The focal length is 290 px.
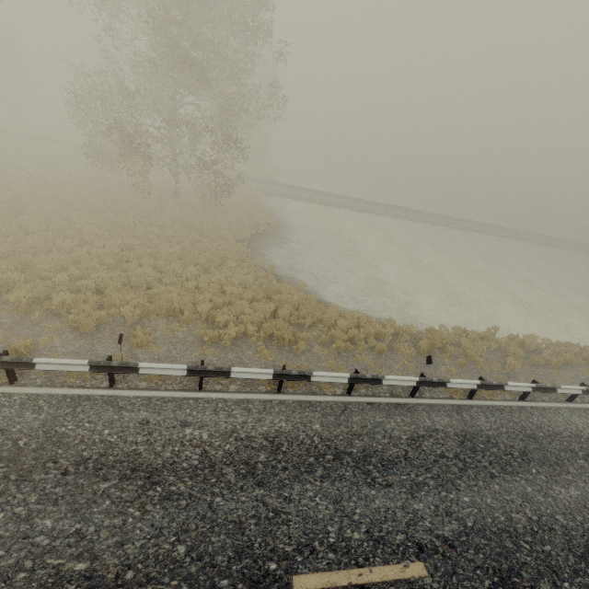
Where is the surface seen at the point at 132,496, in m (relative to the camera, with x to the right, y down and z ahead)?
(-2.71, 3.38, 4.92)

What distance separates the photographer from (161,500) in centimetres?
496

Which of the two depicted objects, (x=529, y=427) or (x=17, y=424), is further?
(x=529, y=427)

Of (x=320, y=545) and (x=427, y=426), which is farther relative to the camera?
(x=427, y=426)

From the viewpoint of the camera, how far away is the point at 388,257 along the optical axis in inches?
895

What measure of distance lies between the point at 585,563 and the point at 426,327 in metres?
8.95

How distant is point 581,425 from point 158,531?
37.9 feet

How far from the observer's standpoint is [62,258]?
1099 cm

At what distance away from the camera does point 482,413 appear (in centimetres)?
849

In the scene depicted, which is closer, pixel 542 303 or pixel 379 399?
pixel 379 399

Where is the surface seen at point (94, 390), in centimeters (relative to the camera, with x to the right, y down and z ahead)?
(-453, 218, 667)

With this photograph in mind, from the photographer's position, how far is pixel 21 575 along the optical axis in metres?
3.88

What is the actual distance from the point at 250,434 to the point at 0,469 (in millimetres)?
4220

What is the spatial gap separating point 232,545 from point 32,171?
27.0m

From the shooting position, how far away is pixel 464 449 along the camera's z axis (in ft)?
23.5

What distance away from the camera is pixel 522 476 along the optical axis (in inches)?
267

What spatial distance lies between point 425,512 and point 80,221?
17979 mm

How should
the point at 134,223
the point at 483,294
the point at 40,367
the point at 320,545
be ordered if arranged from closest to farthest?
the point at 320,545
the point at 40,367
the point at 134,223
the point at 483,294

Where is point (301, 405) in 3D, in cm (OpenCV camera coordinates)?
(17, 281, 745)

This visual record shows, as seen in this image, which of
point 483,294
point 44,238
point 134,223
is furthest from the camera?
point 483,294
